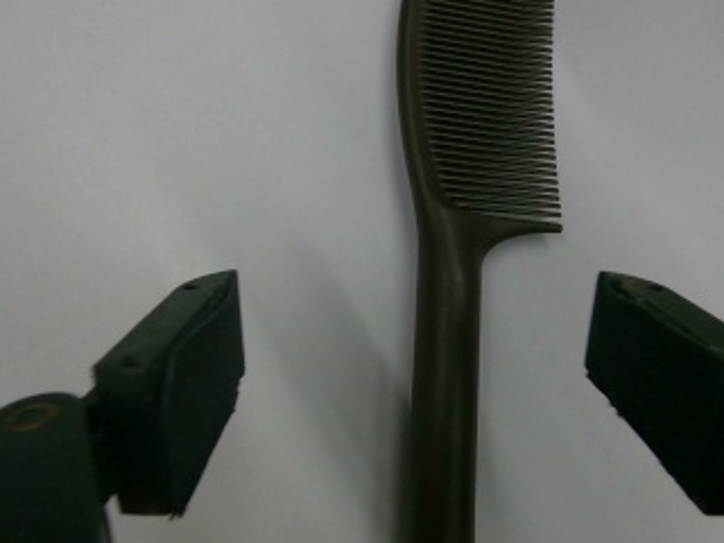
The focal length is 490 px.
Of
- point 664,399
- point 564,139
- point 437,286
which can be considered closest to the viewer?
point 664,399

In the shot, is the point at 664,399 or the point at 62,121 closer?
the point at 664,399

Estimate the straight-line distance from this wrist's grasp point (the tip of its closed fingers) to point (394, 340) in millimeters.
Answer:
38

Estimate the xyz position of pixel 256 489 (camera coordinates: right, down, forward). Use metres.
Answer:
(-0.030, 0.063, 0.141)

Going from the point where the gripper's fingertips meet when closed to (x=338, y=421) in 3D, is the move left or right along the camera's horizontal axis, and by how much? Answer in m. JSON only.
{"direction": "left", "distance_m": 0.019}

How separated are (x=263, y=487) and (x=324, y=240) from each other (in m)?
0.074

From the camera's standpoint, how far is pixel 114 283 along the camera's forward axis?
5.66 inches

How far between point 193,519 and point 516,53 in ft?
0.559

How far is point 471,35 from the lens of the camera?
0.152 m

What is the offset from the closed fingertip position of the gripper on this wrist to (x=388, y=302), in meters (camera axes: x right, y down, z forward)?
(-0.004, 0.003, 0.036)

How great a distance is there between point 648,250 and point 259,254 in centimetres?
12.3

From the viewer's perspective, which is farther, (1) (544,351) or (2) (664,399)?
(1) (544,351)

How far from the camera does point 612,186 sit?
15.6 cm

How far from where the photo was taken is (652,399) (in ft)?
0.260

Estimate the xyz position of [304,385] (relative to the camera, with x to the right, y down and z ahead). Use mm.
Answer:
(-17, 33, 145)

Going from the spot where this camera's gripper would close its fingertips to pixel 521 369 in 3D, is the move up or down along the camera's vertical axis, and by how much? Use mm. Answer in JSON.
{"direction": "down", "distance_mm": 24}

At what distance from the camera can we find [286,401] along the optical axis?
0.472 feet

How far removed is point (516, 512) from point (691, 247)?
0.101 meters

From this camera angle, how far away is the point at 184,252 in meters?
0.146

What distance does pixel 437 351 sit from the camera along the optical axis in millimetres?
135

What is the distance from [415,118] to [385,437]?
0.311 feet

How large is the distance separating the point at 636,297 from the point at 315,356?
0.089 metres

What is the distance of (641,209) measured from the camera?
0.156 m

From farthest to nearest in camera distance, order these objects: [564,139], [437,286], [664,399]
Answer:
1. [564,139]
2. [437,286]
3. [664,399]

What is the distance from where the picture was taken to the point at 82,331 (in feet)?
0.466

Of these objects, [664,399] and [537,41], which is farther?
[537,41]

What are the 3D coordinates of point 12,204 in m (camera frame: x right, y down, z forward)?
(-0.101, -0.019, 0.144)
